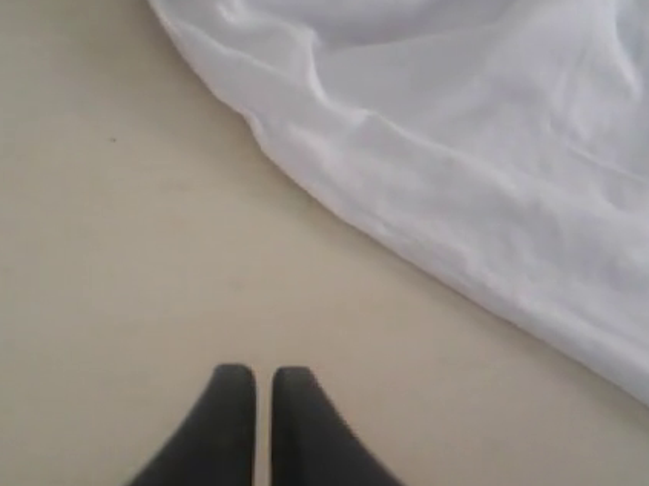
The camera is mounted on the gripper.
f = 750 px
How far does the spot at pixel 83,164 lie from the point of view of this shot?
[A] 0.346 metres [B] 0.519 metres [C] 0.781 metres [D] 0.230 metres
[D] 0.230 metres
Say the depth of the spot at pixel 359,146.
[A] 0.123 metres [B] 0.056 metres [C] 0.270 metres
[C] 0.270 metres
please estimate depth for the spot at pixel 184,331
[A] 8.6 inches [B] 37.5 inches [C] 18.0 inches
[A] 8.6 inches
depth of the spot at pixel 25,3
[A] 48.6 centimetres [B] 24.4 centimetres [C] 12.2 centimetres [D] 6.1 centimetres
[B] 24.4 centimetres
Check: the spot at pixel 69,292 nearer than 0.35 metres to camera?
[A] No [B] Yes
[B] Yes
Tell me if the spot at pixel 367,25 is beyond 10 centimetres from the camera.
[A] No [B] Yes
[B] Yes
